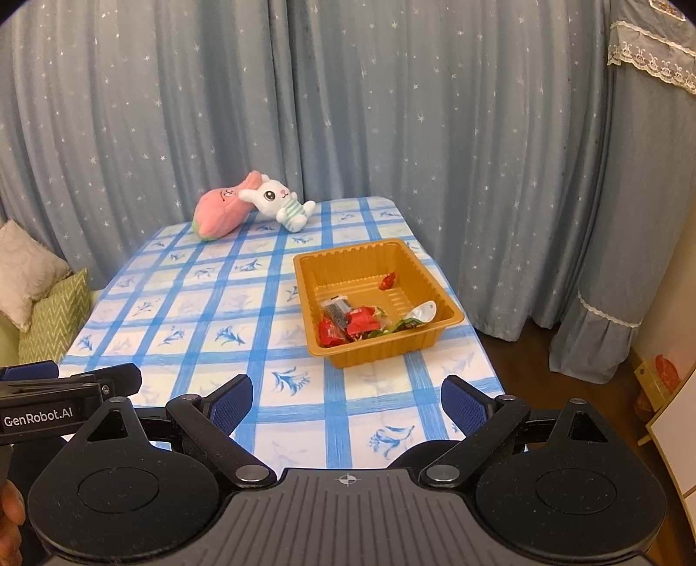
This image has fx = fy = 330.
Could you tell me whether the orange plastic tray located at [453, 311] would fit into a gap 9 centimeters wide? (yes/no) No
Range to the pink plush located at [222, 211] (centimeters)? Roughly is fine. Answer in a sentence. The z-distance from the camera to the pink plush located at [222, 211] is 78 centimeters.
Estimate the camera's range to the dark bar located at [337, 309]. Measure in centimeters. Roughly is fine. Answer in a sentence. The z-distance from the camera to the dark bar located at [337, 309] is 52 centimeters.
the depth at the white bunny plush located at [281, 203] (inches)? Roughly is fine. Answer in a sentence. The camera sees the white bunny plush located at [281, 203] at a depth of 30 inches.
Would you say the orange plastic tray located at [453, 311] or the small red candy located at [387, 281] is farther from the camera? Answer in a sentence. Between the orange plastic tray located at [453, 311] and the small red candy located at [387, 281], the greater distance from the camera belongs to the small red candy.
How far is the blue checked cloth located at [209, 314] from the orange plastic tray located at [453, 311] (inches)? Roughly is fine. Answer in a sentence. The estimated distance from the orange plastic tray located at [453, 311] to the blue checked cloth located at [209, 314] is 17 inches.
